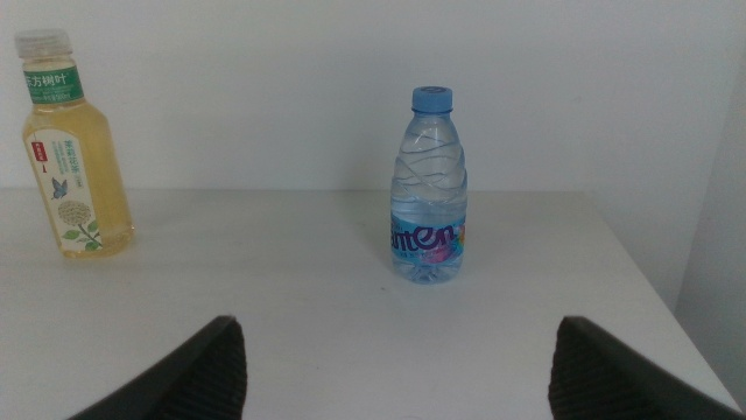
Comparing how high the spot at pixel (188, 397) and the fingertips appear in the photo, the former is lower.
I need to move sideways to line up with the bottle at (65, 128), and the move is 27cm to the left.
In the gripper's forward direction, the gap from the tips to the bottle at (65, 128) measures 35cm.
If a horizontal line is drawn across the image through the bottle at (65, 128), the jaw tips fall below it.
